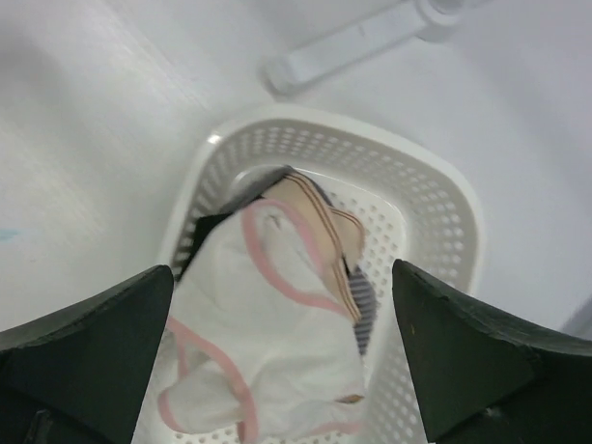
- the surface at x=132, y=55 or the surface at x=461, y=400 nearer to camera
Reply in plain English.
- The surface at x=461, y=400.
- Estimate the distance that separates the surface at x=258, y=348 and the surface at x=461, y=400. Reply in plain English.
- Around 18.5 centimeters, point to point.
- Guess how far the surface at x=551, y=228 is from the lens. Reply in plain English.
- Somewhere near 41.8 centimeters.
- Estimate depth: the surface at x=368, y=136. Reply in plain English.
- Its depth is about 28.4 centimeters.
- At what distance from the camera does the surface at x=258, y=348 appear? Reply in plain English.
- 25.7 centimeters, roughly.
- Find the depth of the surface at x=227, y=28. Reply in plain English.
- About 34.5 centimeters.
